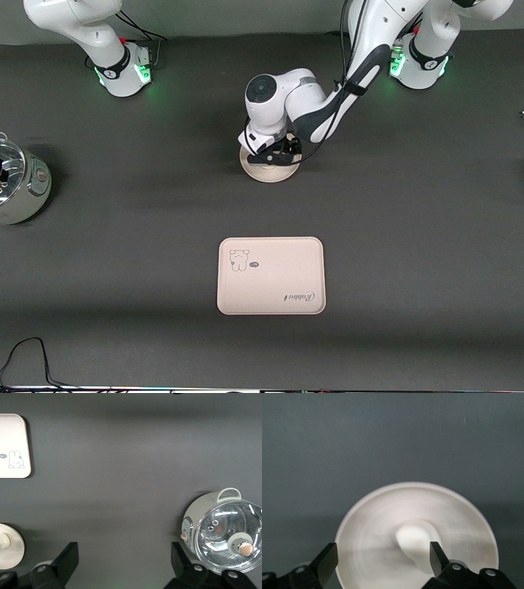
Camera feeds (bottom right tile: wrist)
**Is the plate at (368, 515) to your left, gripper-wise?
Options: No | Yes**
Yes

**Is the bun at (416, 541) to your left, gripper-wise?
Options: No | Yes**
No

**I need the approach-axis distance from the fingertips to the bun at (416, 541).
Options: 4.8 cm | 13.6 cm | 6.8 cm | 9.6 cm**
4.8 cm

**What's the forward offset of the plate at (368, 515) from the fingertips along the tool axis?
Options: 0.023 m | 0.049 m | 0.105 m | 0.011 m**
0.049 m

